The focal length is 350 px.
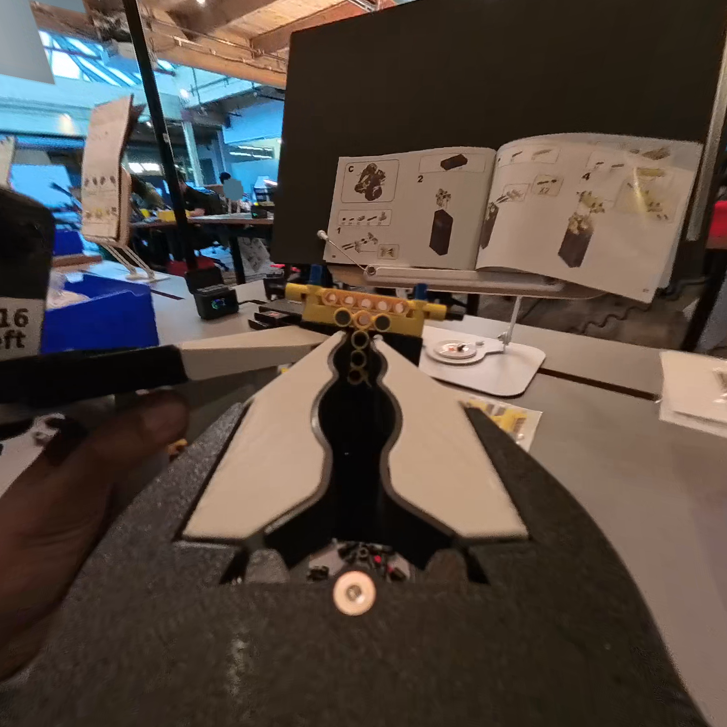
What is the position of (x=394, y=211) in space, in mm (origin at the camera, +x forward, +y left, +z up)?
(409, -36, 175)

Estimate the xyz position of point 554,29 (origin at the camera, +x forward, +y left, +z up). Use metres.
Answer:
(0.346, -0.184, 0.321)

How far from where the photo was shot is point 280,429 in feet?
0.285

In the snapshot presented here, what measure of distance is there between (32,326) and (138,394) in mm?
85

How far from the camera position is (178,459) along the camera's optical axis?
7.8 cm

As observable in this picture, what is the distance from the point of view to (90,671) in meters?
0.046

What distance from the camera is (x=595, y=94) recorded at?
336 mm

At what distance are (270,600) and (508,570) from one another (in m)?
0.039

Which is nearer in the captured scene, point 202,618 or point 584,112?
point 202,618

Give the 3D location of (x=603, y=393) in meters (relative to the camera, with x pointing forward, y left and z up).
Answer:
(0.416, -0.286, -0.037)

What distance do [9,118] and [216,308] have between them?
21.585ft

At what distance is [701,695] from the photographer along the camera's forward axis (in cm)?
16.6

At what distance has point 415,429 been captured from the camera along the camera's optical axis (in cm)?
8.7

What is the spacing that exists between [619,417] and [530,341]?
0.208m

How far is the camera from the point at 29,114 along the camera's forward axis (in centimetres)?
472.6

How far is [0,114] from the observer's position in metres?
4.585

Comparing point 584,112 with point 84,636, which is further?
point 584,112

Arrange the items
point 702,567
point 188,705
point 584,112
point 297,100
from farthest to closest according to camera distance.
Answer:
point 297,100, point 584,112, point 702,567, point 188,705

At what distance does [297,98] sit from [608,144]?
1.190 ft

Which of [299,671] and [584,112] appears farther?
[584,112]

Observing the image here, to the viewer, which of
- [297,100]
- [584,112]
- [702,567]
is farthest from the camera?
[297,100]

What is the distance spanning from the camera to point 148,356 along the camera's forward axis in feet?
0.432

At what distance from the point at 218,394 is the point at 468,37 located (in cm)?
45.1
